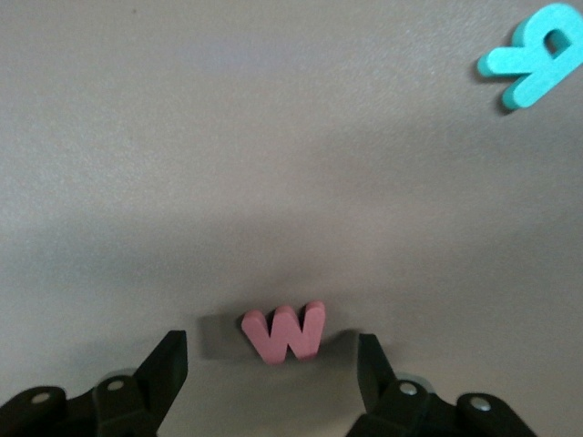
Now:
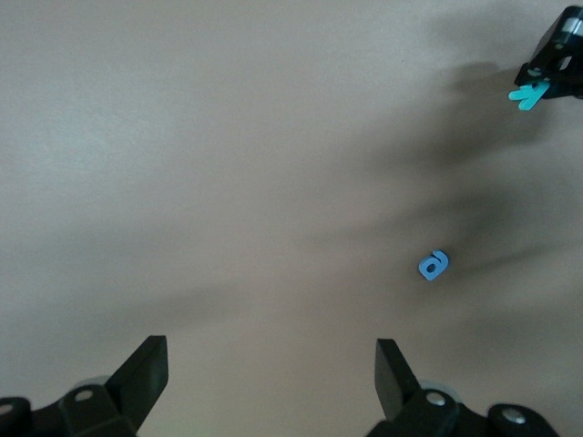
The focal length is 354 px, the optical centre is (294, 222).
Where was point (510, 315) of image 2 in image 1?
out of view
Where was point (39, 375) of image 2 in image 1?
out of view
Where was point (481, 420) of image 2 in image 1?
on the gripper
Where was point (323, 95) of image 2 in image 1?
out of view
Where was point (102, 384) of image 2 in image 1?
on the gripper
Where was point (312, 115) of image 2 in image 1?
out of view
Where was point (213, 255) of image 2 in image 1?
out of view
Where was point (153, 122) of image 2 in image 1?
out of view
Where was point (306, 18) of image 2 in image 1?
out of view
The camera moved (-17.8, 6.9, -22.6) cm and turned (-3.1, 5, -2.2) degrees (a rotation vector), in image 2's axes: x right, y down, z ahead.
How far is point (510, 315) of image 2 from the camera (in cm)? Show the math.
In image 1: out of view, so can't triangulate
Estimated depth ~ 42.6 cm
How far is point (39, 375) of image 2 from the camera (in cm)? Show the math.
In image 1: out of view, so can't triangulate
Estimated depth ~ 41.3 cm
